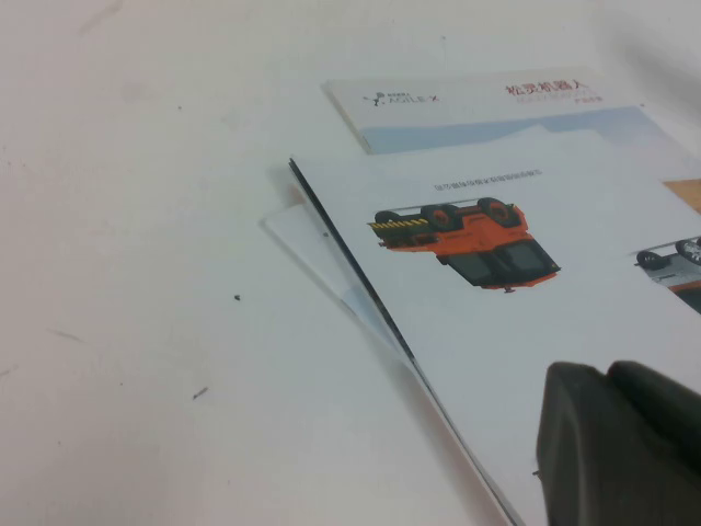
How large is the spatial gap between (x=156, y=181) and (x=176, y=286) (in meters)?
0.069

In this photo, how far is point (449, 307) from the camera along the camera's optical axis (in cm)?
29.4

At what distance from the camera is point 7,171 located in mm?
318

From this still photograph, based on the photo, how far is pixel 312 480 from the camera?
234 millimetres

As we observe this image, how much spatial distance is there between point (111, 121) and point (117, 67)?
4.9cm

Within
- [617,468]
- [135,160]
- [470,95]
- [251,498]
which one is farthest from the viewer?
[470,95]

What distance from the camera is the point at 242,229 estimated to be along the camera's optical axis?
1.026 ft

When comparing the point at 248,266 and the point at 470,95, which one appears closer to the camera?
the point at 248,266

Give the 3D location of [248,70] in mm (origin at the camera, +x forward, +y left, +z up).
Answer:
(405, 64, 120)

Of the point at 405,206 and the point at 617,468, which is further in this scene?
the point at 405,206

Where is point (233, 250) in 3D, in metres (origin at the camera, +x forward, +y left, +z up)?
(0.303, 0.054, 0.009)

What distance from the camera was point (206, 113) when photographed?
14.53 inches

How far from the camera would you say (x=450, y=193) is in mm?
355

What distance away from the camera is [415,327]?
0.282 m

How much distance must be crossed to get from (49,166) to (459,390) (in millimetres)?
221

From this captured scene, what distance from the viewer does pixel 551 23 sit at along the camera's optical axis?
529 mm

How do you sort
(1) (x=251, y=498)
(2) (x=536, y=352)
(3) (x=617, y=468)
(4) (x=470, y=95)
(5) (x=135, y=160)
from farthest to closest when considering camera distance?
1. (4) (x=470, y=95)
2. (5) (x=135, y=160)
3. (2) (x=536, y=352)
4. (1) (x=251, y=498)
5. (3) (x=617, y=468)

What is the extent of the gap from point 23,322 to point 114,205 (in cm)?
7.3

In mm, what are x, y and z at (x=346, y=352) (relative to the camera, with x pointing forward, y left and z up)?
(272, 3, -34)

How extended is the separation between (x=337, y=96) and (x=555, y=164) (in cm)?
13.4

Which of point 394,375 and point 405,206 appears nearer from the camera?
point 394,375

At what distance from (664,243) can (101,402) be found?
279 mm

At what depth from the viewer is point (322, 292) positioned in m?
0.292
